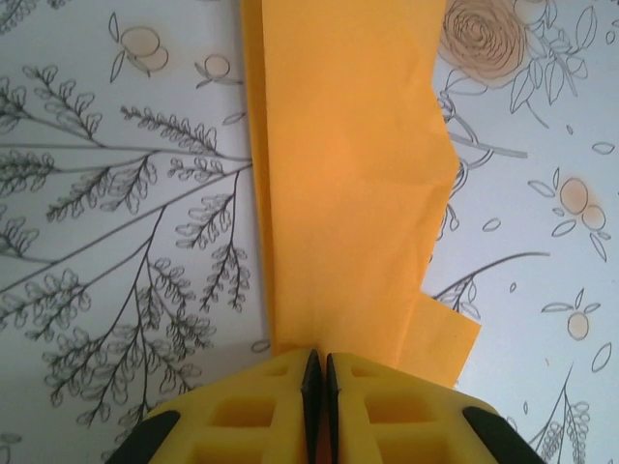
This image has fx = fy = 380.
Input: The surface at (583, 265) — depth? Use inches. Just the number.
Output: 4.8
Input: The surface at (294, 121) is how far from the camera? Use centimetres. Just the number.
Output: 10.2
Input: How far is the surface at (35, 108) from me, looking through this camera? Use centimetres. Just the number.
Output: 9.1
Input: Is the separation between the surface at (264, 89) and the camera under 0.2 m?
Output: Yes
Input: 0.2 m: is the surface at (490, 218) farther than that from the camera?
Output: No
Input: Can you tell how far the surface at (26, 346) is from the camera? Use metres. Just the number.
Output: 0.082
